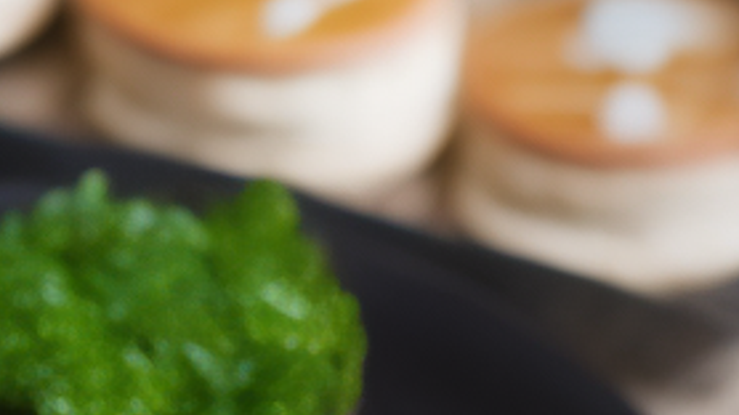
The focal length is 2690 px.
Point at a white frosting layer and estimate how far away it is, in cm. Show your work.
Pixel: (291, 110)
Edges: (89, 110), (453, 105)
Size in pixels = sqrt((453 - 89)^2 + (110 - 105)^2) = 364 px
Physical size ≈ 7.0 cm
Distance = focal length * physical size / size in pixels = 2690 * 7.0 / 364 = 51.7 cm
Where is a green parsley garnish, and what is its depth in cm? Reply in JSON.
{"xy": [118, 360], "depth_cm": 38.1}
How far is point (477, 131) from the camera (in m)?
0.52
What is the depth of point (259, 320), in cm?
38.5
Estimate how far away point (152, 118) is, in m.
0.53
